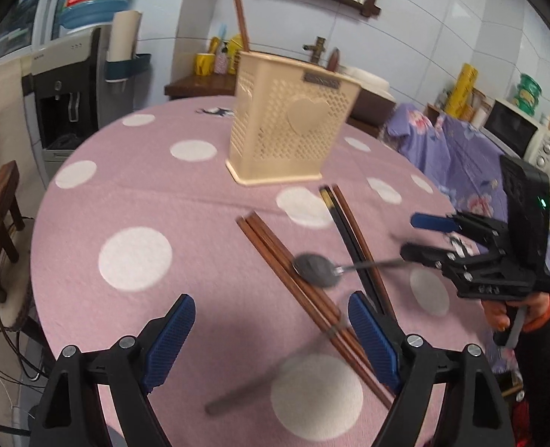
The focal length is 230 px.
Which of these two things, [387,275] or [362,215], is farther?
[362,215]

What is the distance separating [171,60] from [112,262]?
31.62 inches

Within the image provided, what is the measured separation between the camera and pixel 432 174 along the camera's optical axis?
2.531 ft

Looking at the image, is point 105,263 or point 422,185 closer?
point 105,263

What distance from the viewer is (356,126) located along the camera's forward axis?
73.1 cm

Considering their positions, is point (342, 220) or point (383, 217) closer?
point (342, 220)

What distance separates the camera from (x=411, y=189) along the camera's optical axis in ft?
1.36

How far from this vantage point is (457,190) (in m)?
0.79

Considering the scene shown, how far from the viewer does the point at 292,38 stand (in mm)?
853

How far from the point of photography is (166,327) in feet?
0.25

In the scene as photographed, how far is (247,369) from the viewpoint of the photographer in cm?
13.1

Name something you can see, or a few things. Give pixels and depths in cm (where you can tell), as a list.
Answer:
- water dispenser (62,94)
- round table (141,207): 21.2 cm
- cream perforated utensil holder (290,123): 23.7 cm
- microwave (514,128)
- metal spoon (315,268): 19.4 cm

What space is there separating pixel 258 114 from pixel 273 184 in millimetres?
100

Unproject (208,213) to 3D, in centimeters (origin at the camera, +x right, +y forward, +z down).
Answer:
(-6.8, 22.8, -1.0)

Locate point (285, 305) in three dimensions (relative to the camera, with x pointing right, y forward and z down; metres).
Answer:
(0.009, 0.175, 0.066)

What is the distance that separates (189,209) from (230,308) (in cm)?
11.6

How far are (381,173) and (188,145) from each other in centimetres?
36.4

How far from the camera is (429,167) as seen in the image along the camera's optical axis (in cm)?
74.6
